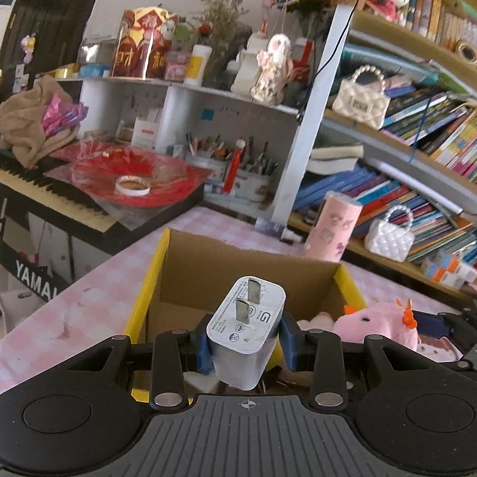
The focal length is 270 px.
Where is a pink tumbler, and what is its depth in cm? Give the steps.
Location: (327, 240)
Edges: (316, 221), (350, 236)
Apparent size = √((350 − 316)² + (236 − 221)²) = 37 px
Actual size ≈ 7.9 cm
Depth = focal length × actual size / apparent size = 270 × 7.9 / 37 = 57.6 cm
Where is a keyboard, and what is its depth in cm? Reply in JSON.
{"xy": [51, 199], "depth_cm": 51.1}
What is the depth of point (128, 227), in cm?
46.3
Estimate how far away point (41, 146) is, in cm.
63.0
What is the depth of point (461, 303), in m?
0.640
